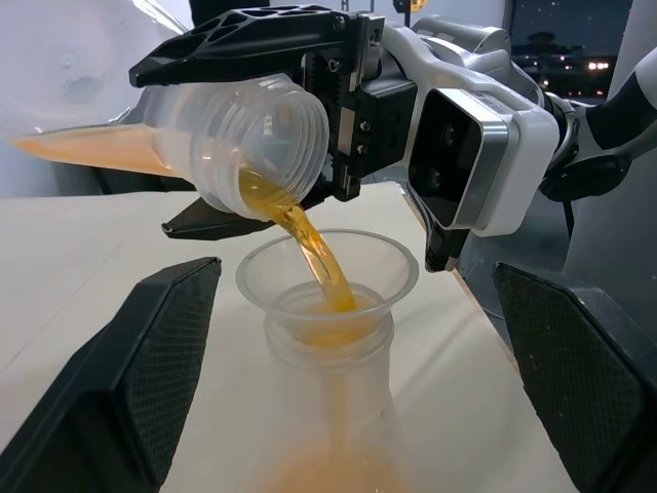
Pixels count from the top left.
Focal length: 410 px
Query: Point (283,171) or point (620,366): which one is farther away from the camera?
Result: point (283,171)
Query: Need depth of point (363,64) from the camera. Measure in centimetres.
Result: 13.1 centimeters
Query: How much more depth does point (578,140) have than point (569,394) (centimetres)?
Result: 21.1 centimeters
